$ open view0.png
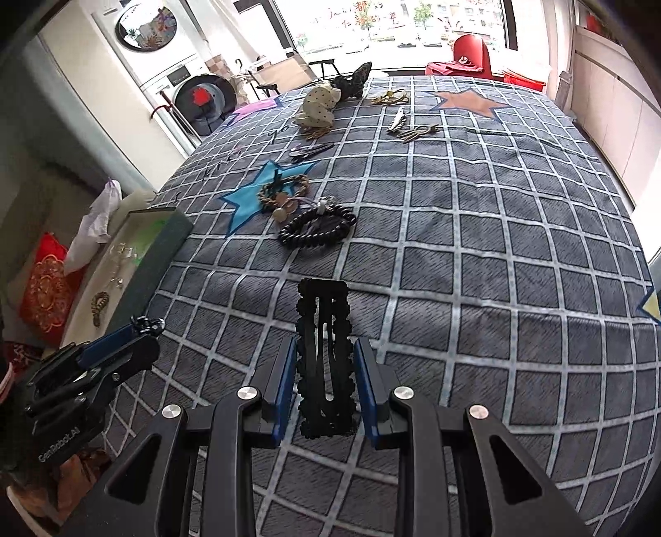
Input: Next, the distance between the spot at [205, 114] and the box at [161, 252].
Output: approx. 1795 millimetres
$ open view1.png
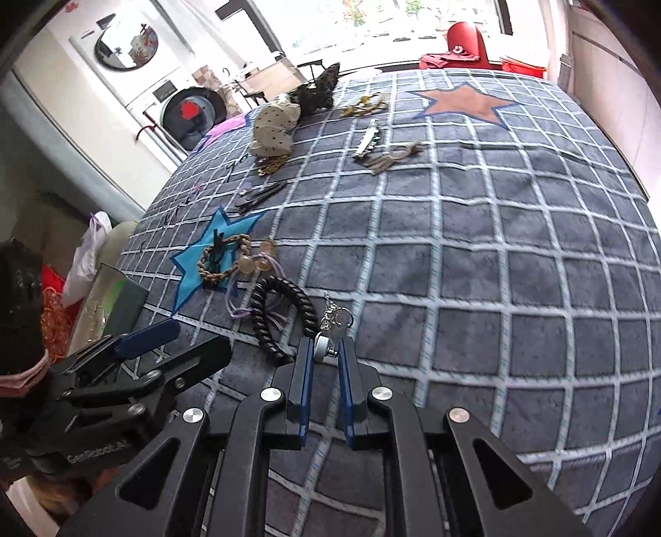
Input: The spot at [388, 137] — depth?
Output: approx. 217 millimetres
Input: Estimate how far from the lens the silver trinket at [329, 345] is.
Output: approx. 129 millimetres
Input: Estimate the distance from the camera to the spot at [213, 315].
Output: approx. 189 millimetres
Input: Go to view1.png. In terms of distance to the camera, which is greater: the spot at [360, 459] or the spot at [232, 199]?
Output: the spot at [232, 199]
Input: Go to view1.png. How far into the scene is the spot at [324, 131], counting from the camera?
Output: approx. 267 millimetres
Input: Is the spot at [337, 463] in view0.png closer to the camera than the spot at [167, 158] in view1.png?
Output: yep
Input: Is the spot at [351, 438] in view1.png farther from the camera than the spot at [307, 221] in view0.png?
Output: nope
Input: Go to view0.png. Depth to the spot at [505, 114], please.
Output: approx. 235 millimetres
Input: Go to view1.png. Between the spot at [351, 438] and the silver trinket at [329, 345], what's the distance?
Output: approx. 65 millimetres
